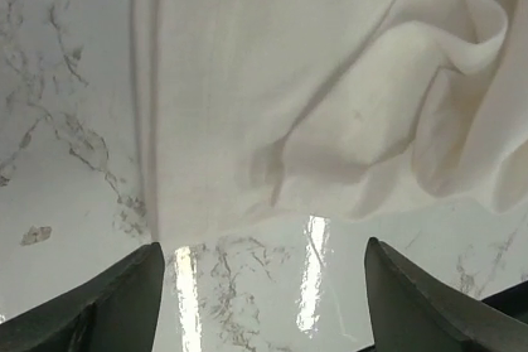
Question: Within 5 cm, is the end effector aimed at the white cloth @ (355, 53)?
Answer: yes

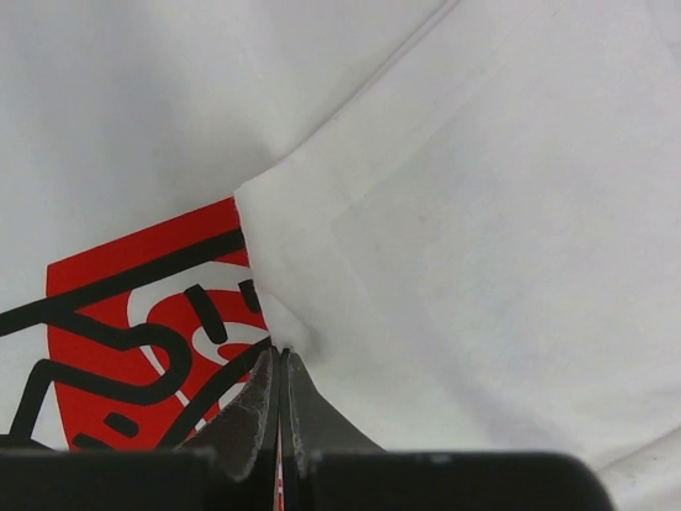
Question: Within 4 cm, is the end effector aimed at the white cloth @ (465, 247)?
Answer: no

